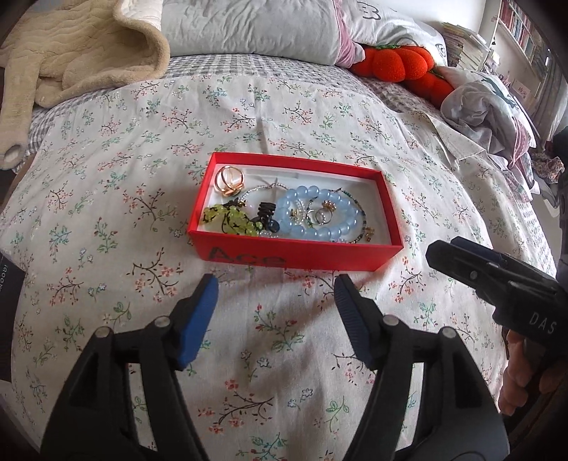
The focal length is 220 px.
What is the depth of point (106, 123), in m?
0.315
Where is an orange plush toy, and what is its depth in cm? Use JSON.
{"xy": [391, 63], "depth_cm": 51.4}
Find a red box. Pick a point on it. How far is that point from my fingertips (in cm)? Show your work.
Where the fingertips would meet: at (274, 280), depth ~ 13.1 cm
Red box: at (290, 253), depth ~ 17.6 cm
Forward = object depth - fingertip depth = 17.6 - 13.1 = 4.5 cm
Right of the fingertips ~ 1.4 cm
Down from the fingertips ~ -1.0 cm
Straight-line distance = sqrt(forward**2 + right**2 + down**2) = sqrt(4.5**2 + 1.4**2 + (-1.0)**2) = 4.8 cm
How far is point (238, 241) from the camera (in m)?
0.163
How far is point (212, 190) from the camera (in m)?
0.197
